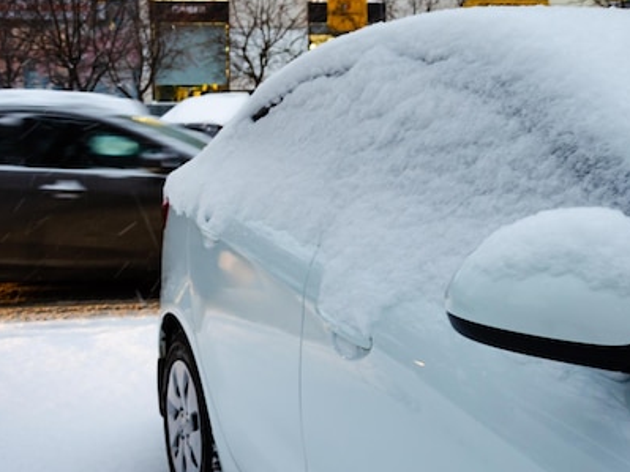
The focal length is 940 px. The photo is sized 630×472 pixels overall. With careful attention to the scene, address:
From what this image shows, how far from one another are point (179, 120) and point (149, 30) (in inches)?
447

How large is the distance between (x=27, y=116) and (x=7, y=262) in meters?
1.07

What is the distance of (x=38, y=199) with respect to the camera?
6.70m

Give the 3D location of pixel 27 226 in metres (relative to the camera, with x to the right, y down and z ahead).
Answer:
(-2.00, -0.07, 6.71)

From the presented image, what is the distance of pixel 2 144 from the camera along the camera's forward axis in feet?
22.6

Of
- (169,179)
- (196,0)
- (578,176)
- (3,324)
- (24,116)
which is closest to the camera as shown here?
(578,176)

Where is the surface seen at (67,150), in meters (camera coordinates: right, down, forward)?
(-1.79, -0.62, 6.92)

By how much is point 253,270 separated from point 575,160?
1141mm

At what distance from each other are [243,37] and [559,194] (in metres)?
27.9

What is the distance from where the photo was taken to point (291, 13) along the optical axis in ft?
95.8

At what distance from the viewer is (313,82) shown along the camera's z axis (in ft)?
9.06

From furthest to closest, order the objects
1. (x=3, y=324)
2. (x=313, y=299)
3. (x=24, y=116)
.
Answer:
(x=24, y=116)
(x=3, y=324)
(x=313, y=299)

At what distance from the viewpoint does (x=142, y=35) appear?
25.4 m

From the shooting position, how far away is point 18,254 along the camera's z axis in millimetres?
6758

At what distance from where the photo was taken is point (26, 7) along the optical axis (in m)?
23.8

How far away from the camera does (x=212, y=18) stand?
95.2 ft

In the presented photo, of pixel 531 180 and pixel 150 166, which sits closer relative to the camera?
pixel 531 180

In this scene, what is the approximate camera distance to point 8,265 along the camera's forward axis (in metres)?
6.75

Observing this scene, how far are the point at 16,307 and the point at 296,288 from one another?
4.79 metres

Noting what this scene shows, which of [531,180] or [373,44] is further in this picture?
[373,44]

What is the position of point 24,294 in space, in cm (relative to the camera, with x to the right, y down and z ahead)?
(-215, 43, 711)

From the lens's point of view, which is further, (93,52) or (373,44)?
(93,52)

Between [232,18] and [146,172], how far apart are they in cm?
2294
